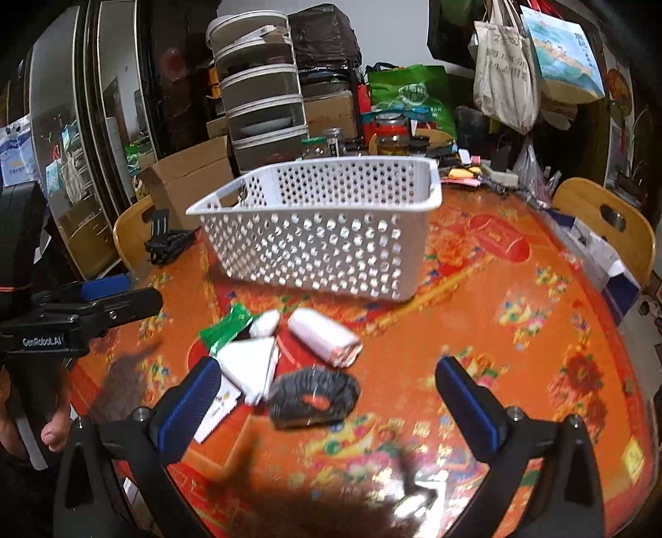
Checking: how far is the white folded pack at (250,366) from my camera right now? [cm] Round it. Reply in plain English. In this image, the depth of the white folded pack at (250,366) is roughly 21 cm.
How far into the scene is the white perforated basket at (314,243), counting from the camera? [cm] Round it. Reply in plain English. From the viewpoint of this photo, the white perforated basket at (314,243) is 24 cm away.
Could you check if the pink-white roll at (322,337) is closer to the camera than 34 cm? Yes.
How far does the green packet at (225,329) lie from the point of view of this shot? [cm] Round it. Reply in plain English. The green packet at (225,329) sits 25 cm from the camera.
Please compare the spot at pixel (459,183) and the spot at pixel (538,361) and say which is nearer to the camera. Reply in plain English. The spot at pixel (459,183) and the spot at pixel (538,361) differ in depth, and the closer of them is the spot at pixel (538,361).
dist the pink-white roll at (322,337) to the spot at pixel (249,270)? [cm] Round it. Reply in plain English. Measured in 3D, the distance from the pink-white roll at (322,337) to the spot at pixel (249,270) is 15 cm.
